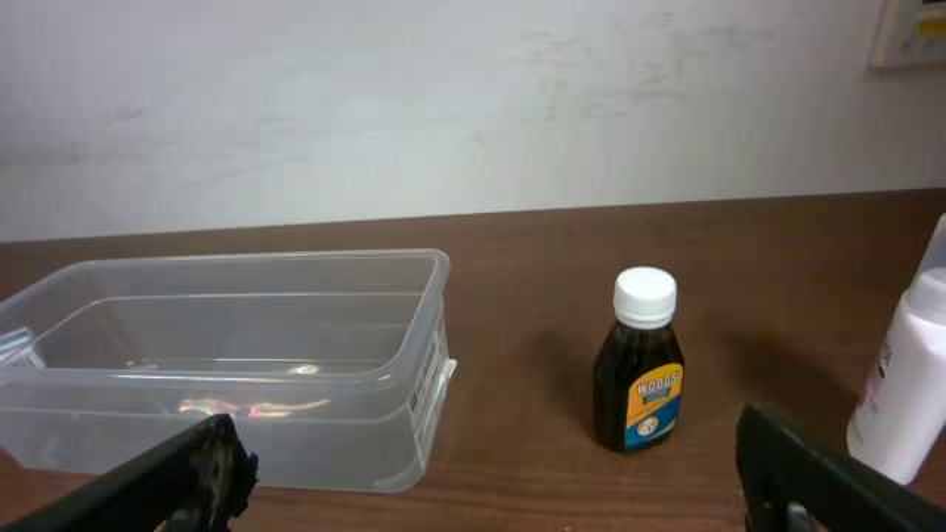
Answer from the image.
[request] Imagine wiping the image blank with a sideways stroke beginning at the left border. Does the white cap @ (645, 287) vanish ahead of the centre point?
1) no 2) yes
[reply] 1)
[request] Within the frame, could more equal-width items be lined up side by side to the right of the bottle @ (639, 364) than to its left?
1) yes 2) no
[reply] 2)
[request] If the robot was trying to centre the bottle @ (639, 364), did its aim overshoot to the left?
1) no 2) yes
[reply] 2)
